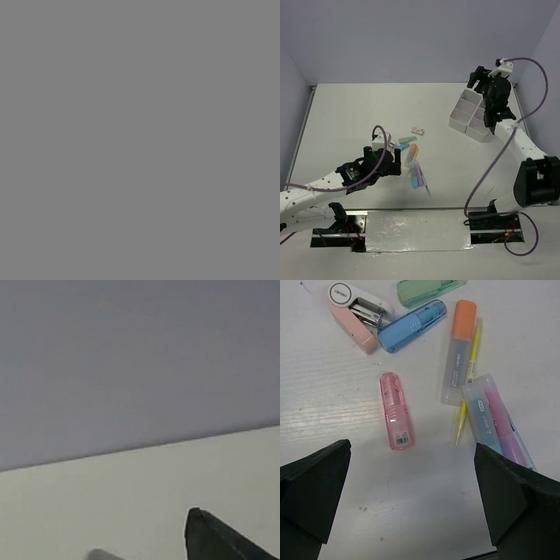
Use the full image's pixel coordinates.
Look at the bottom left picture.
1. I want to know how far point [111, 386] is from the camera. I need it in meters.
About 0.461 m.
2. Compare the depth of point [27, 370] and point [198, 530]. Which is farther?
Point [27, 370] is more distant.
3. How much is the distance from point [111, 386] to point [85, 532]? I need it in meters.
roughly 0.130 m
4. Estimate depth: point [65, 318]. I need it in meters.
Roughly 0.401 m.
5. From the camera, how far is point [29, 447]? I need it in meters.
Approximately 0.510 m.
